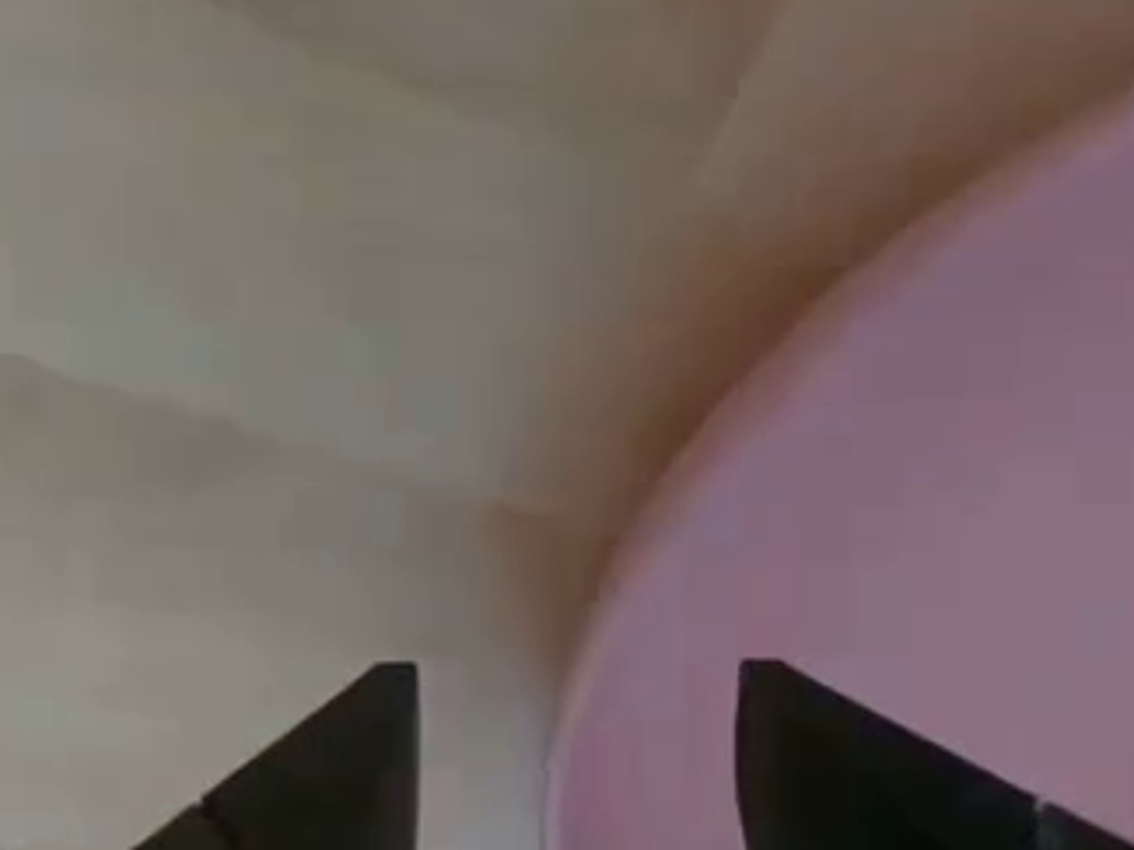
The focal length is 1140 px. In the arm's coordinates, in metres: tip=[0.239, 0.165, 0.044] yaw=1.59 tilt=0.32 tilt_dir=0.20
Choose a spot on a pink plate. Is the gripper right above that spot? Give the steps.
Pink plate: pixel (1132, 501)
Where the gripper would land: (516, 375)
Offset right in the image ≈ 0.088 m
Offset up in the image ≈ -0.017 m
Image right, in the arm's axes = (cos(yaw), sin(yaw)) = (cos(1.59), sin(1.59)) = (-0.019, 1.000)
Image up, in the arm's axes = (-sin(yaw), cos(yaw)) = (-1.000, -0.019)
Move = offset right * image right + offset up * image up = 0.088 * (-0.019, 1.000) + (-0.017) * (-1.000, -0.019) = (0.015, 0.088) m
Goal = tip + move = (0.239, 0.165) + (0.015, 0.088) = (0.254, 0.253) m
Distance to move = sqrt(0.015^2 + 0.088^2) = 0.089 m
Lined up (within 0.02 m)? 0.089 >= 0.02, so no
